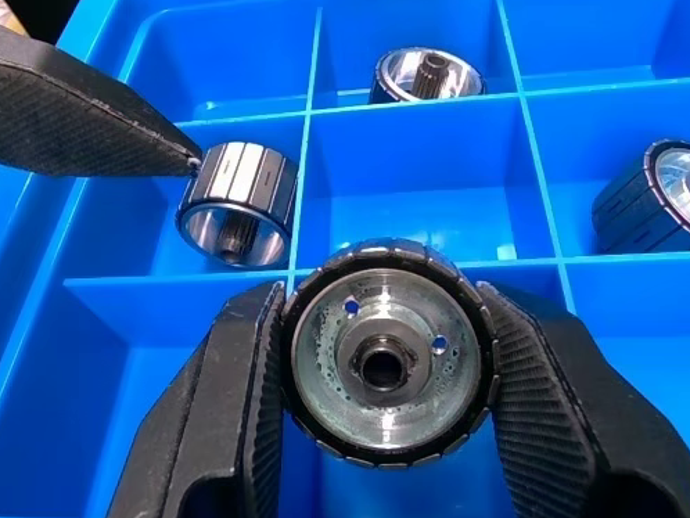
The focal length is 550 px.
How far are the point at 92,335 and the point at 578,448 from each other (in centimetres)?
11.2

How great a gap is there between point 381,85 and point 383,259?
0.279ft

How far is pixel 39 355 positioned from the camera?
0.11m

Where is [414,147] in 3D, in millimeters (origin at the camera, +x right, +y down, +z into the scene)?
(19, -31, 153)

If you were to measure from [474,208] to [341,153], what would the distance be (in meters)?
0.04

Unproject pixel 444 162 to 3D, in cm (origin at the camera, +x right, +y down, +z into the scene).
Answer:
(2.8, -2.8, 15.7)

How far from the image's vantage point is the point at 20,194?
4.71 inches

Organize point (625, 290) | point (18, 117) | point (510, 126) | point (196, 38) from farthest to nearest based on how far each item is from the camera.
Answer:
point (196, 38)
point (510, 126)
point (625, 290)
point (18, 117)

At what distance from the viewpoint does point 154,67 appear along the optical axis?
16.7cm

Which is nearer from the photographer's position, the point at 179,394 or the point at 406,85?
the point at 179,394

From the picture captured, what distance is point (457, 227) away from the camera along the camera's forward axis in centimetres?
16.0

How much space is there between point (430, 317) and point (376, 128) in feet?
0.25

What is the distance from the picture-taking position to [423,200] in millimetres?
166

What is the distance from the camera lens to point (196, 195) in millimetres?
136

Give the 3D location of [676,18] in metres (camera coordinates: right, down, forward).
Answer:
(0.098, -0.071, 0.164)

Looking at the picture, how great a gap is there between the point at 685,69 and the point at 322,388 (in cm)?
14.5

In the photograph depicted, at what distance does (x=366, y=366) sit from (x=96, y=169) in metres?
0.06

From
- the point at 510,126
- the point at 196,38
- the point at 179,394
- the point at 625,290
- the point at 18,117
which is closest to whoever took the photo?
the point at 179,394

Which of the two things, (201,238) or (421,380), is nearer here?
(421,380)

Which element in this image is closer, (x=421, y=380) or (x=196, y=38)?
(x=421, y=380)

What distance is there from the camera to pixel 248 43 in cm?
17.8

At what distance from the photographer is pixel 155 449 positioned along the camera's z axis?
2.43 inches

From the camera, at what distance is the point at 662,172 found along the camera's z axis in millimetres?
133
